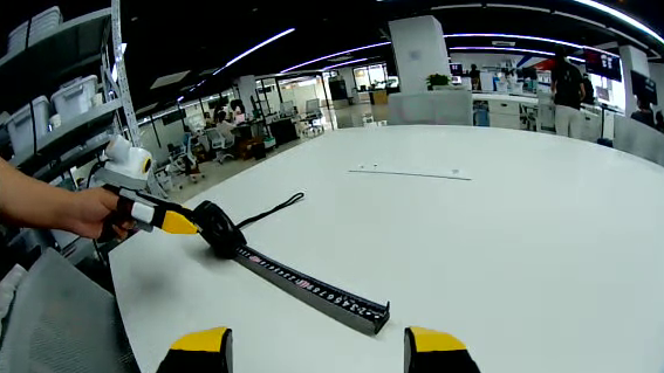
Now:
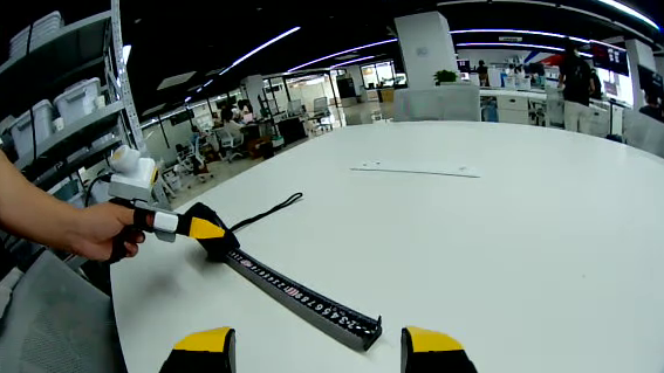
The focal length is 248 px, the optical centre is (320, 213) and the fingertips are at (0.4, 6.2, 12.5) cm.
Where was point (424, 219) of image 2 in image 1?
[422, 218]
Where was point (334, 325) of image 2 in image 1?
[345, 312]
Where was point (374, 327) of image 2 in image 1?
[383, 312]
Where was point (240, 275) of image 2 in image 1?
[249, 270]
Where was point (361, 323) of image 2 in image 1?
[370, 309]
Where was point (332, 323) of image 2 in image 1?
[343, 310]
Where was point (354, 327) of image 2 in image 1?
[364, 313]
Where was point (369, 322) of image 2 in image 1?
[378, 308]
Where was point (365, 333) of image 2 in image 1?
[375, 318]
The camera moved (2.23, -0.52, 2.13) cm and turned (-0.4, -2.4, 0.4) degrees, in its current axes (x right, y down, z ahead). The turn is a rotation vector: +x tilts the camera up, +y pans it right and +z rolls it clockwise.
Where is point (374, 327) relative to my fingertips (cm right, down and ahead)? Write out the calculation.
In image 1: (383, 312)
Lens distortion: small
Without the rotation = (383, 312) rotated by (0.4, 2.4, -0.4) degrees = (395, 311)
Shift in x = 395 - 374 = 21 px
Pixels from centre = 395 - 320 = 75 px
Depth = (focal length · move right - pixels from centre · move ahead) / shift = (248 · 2.23 - 75 · 2.13) / 21 = (553.04 - 159.75) / 21 = 393.29 / 21 = 18.7 cm
Right of the camera ≈ 4.4 cm
Down from the camera ≈ 9.5 cm
Offset = (right, down, depth) - fingertips = (4.4, 9.5, 18.7) - (0.4, 6.2, 12.5) = (4.0, 3.3, 6.2) cm
Between the fingers? no
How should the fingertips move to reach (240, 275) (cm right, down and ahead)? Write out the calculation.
In image 1: (249, 270)
Lens distortion: small
Without the rotation = (249, 270) rotated by (0.4, 2.4, -0.4) degrees = (261, 268)
Shift in x = 261 - 240 = 21 px
Pixels from centre = 261 - 320 = -59 px
Depth = (focal length · move right - pixels from centre · move ahead) / shift = (248 · 2.23 - (-59) · 2.13) / 21 = (553.04 - (-125.67)) / 21 = 678.71 / 21 = 32.3 cm
Right of the camera ≈ -11.1 cm
Down from the camera ≈ 8.5 cm
Offset = (right, down, depth) - fingertips = (-11.1, 8.5, 32.3) - (0.4, 6.2, 12.5) = (-11.5, 2.3, 19.8) cm
Between the fingers? no
